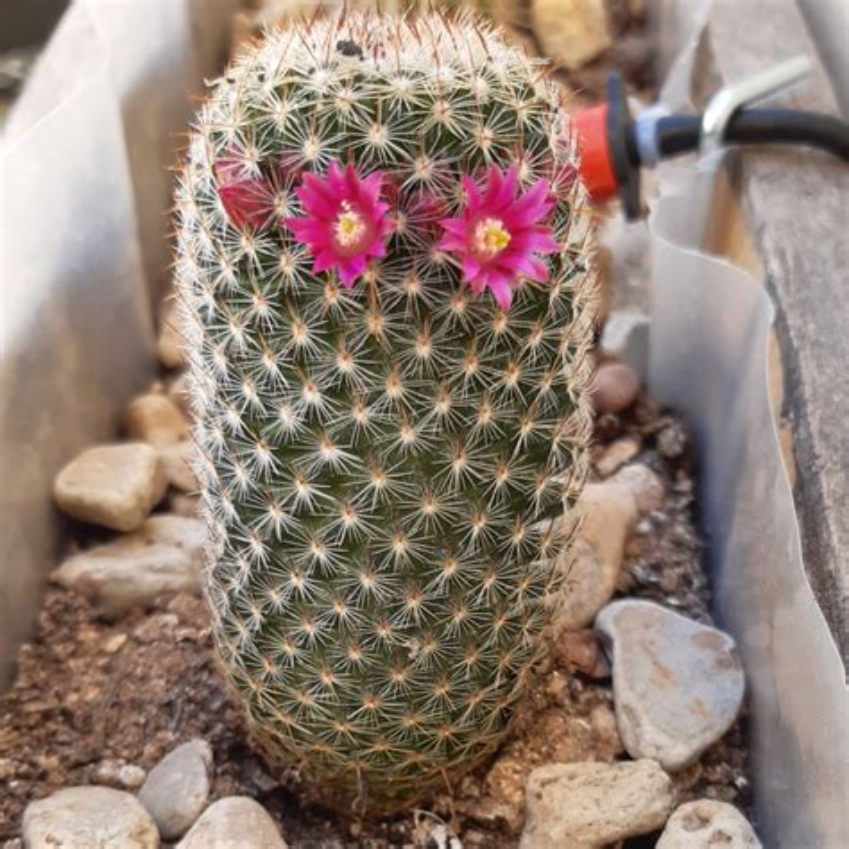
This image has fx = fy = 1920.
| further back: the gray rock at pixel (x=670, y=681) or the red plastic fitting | the red plastic fitting |
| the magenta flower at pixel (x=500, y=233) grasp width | 1.7 cm |
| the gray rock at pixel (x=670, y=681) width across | 2.1 cm |
